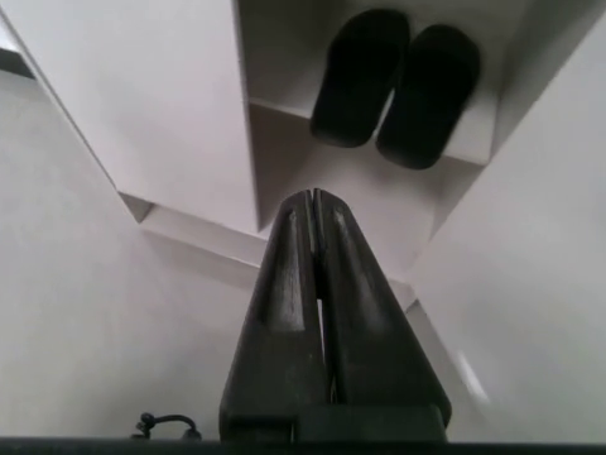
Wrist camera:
camera depth of the surface at (307, 108)	51.6 cm.
camera depth of the surface at (121, 365)	77.6 cm.
camera depth of the surface at (299, 167)	75.2 cm.
camera depth of the surface at (71, 355)	78.4 cm.
camera depth of the surface at (355, 25)	53.8 cm.
camera depth of the surface at (394, 100)	50.3 cm.
distance from the surface at (299, 167) to the surface at (355, 25)	27.4 cm.
